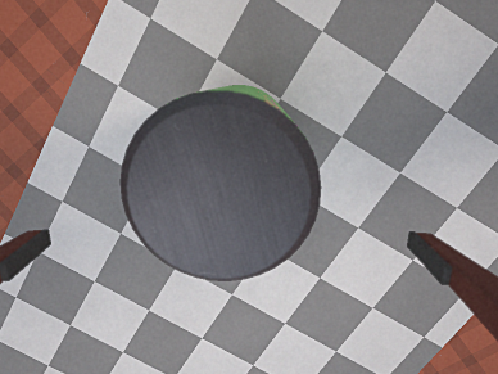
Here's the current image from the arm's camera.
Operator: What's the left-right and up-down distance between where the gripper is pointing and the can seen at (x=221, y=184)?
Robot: 0.2 centimeters left / 1.5 centimeters up
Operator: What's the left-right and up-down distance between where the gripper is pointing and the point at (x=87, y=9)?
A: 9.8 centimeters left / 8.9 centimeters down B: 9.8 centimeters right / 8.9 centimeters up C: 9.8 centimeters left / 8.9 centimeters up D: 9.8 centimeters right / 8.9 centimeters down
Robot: C
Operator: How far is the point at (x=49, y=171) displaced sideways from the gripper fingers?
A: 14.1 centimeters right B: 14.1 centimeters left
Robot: B
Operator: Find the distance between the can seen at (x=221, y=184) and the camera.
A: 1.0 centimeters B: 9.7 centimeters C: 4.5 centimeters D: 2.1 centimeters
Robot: B
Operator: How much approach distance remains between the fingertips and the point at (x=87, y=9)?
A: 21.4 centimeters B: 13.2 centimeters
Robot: B
